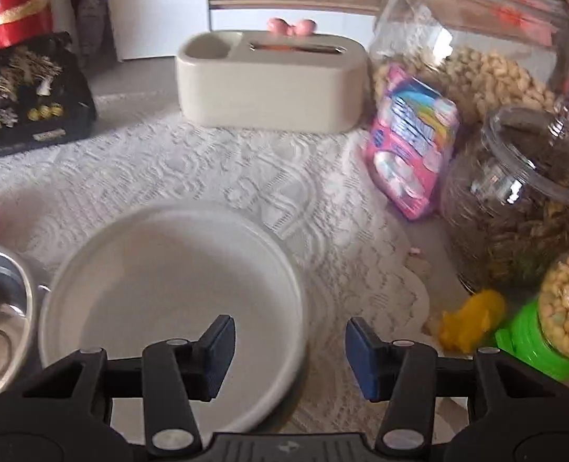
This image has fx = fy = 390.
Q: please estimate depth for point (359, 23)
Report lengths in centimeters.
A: The camera is 151.4 centimeters from point (359, 23).
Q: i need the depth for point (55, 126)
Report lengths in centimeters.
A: Looks like 46.7 centimeters.
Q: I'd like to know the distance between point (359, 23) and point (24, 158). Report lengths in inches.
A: It's about 58.5 inches.
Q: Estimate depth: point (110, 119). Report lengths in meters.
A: The depth is 0.533 meters.
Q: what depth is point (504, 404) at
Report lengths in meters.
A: Estimated at 0.061 meters.
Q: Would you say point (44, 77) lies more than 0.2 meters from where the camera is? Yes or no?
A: Yes.
